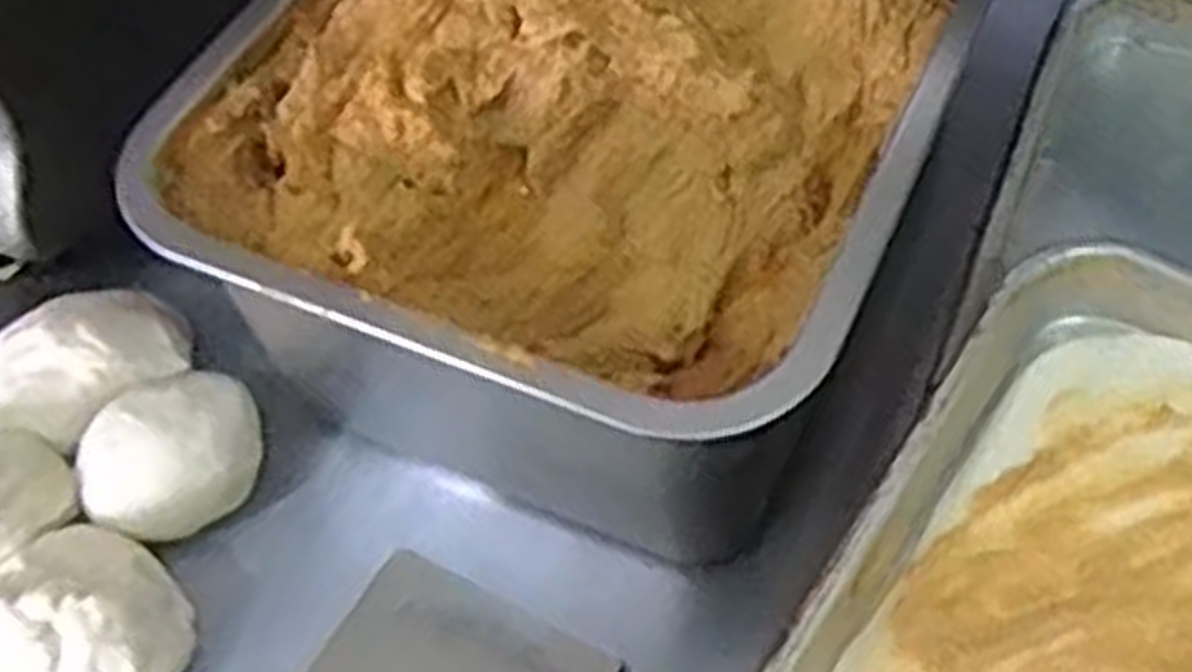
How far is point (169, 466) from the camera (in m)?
0.533
